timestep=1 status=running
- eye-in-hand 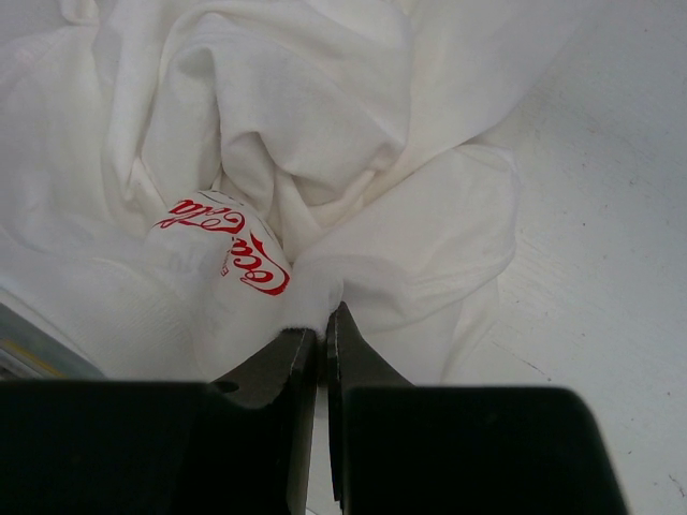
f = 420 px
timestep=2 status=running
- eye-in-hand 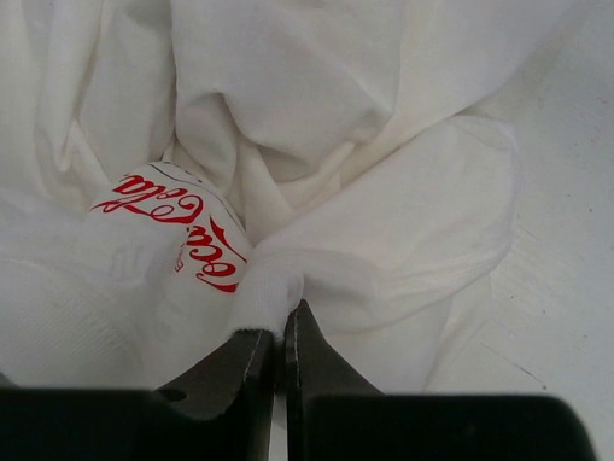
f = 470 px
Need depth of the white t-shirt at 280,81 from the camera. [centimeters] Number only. 17.4
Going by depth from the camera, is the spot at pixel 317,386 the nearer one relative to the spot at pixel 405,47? Yes.
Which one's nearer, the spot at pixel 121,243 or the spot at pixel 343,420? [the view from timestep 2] spot at pixel 343,420
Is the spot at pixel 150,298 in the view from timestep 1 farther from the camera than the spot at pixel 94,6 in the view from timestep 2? No.
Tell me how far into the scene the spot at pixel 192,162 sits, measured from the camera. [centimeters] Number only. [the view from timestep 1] 18.2
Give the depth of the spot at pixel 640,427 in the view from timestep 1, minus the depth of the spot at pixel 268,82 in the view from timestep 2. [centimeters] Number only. 8.5
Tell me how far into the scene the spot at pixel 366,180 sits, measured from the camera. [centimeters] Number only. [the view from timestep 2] 18.7
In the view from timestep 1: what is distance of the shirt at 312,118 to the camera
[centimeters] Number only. 17.5
